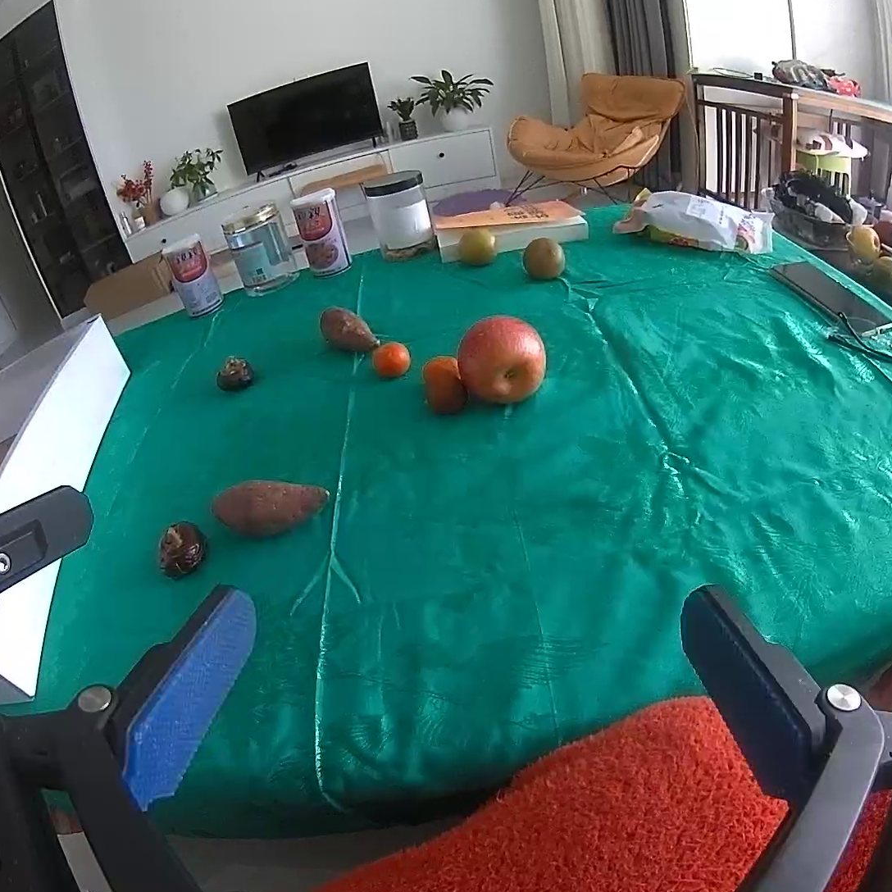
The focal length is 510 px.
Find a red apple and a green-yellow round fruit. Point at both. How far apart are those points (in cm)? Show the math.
Red apple: pixel (500, 355), depth ≈ 36.0 cm
Green-yellow round fruit: pixel (478, 248), depth ≈ 59.8 cm
Difference in the image plane ≈ 18.0 cm
Depth difference = 59.8 − 36.0 = 23.8 cm
Straight-line distance = √(difference in the image plane² + depth difference²) = √(18.0² + 23.8²) = 29.8 cm
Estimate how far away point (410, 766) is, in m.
0.207
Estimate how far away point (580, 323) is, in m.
0.474
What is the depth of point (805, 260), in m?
0.530
